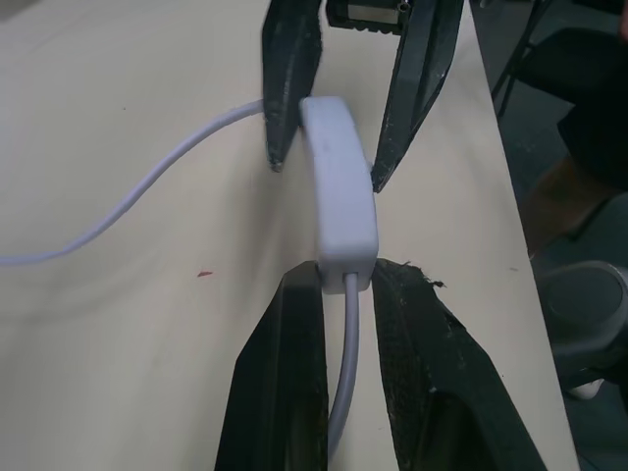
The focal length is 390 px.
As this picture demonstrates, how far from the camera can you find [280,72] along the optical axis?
103mm

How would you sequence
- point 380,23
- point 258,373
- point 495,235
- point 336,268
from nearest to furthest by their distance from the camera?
point 258,373 < point 336,268 < point 380,23 < point 495,235

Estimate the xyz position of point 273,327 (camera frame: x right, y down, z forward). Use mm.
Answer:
(-7, 17, 71)

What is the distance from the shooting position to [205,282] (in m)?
0.184

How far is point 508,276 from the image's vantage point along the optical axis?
0.194 meters

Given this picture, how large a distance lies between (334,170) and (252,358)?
0.048m

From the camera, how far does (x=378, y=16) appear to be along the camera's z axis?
0.146 m

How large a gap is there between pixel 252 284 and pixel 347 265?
0.350 ft

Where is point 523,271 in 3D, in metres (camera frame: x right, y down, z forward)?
(0.107, 0.018, 0.196)

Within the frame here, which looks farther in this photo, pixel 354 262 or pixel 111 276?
pixel 111 276

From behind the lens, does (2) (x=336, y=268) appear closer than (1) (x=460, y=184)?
Yes

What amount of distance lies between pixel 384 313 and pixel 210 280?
0.122m

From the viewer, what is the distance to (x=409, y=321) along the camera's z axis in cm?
6.8

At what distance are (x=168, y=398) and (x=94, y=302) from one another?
0.060 metres

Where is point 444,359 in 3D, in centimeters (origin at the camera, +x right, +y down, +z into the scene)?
(2.1, 2.0, 6.2)

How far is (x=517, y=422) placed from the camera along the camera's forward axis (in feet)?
0.187

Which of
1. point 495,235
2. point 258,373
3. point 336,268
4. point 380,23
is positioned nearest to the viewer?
point 258,373

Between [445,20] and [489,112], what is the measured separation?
194 millimetres

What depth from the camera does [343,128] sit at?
100mm

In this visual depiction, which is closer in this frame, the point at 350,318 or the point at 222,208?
the point at 350,318

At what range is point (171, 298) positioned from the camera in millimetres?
177

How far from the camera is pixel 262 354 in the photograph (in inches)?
2.63
